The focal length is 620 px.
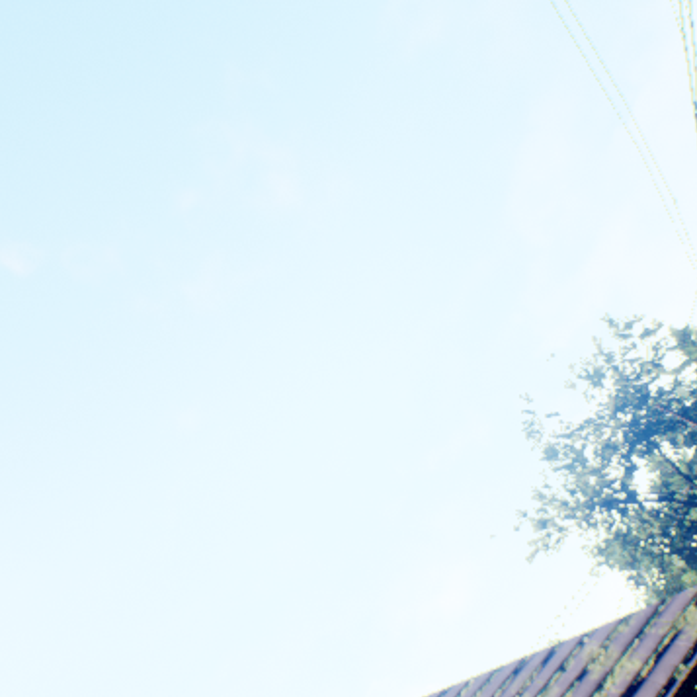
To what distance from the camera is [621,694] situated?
5443 millimetres

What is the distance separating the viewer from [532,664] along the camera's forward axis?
6.81m

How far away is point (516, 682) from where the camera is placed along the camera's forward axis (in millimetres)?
6735

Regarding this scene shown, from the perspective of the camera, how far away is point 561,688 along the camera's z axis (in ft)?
20.0

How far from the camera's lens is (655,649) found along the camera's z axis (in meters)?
5.64

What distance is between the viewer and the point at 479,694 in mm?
7058
